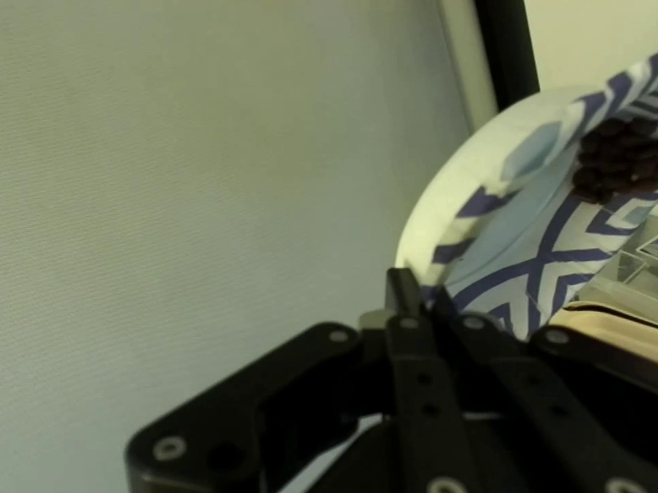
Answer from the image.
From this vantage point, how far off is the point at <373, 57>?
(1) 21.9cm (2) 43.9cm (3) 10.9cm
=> (2)
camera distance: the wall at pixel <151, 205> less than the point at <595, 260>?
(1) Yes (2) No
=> (2)
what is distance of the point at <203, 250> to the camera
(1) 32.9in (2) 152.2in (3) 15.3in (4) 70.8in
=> (3)
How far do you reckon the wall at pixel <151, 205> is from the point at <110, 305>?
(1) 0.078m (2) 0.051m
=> (1)
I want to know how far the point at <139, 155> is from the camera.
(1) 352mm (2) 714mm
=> (1)
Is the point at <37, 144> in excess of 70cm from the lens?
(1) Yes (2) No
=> (2)
